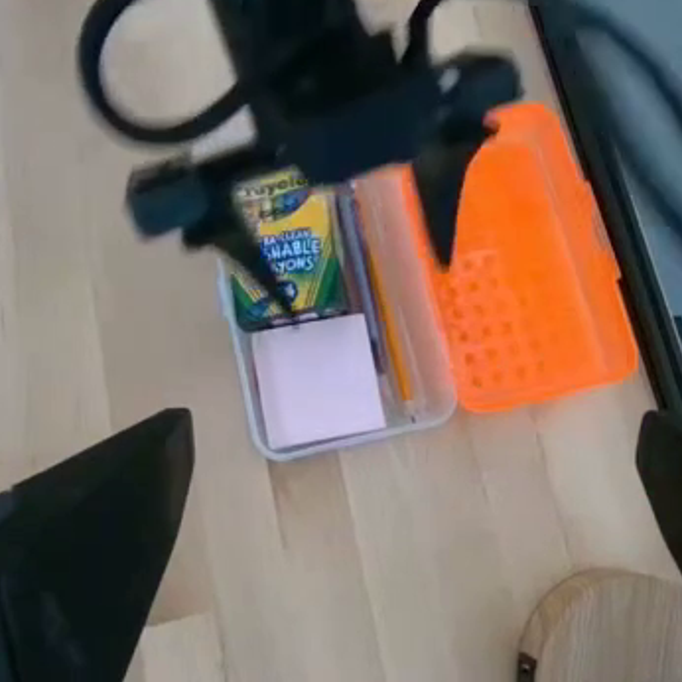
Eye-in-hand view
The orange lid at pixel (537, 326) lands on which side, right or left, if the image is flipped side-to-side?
left
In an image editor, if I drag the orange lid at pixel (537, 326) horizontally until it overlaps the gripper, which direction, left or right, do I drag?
left
